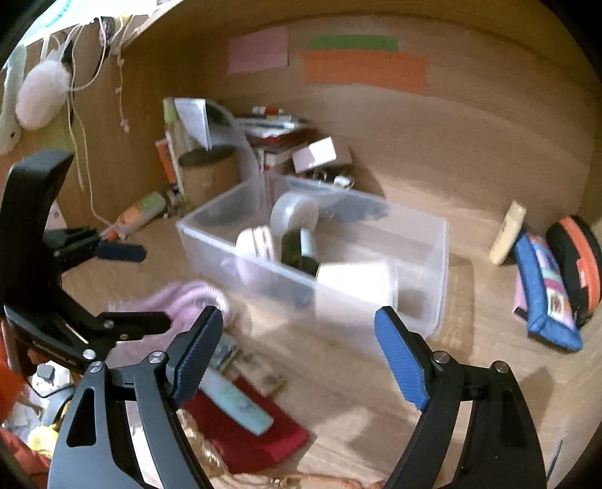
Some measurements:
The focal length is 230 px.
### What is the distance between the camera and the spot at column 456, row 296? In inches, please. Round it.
9 inches.

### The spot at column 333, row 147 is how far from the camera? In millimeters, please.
306 millimeters.

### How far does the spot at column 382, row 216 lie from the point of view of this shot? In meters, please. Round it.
0.27 meters.

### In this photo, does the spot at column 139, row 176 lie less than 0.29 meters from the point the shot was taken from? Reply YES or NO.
NO.

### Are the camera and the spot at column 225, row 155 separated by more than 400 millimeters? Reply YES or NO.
NO.

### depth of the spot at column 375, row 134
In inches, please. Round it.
13 inches.

